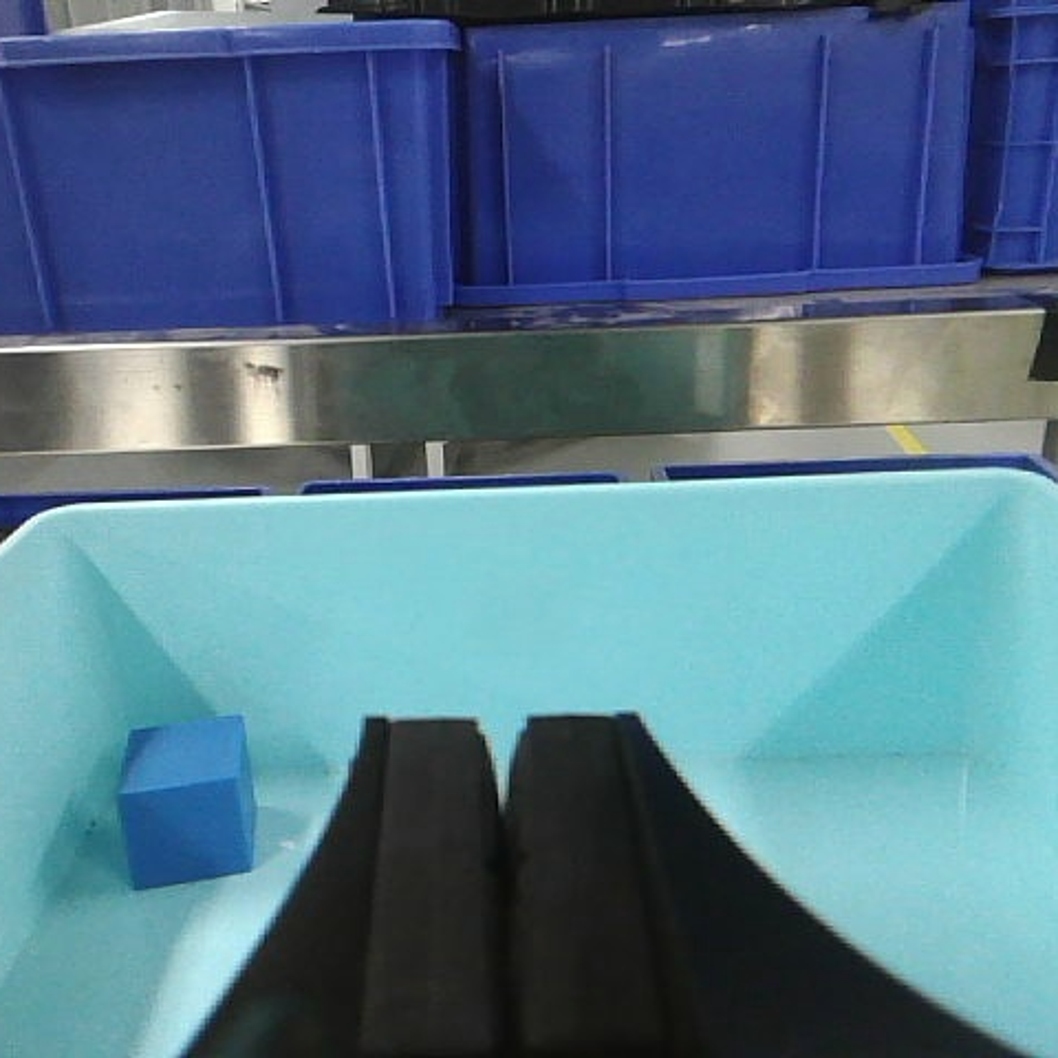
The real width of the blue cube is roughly 3.7 cm.
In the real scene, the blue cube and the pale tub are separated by 23.0 cm, point to point.
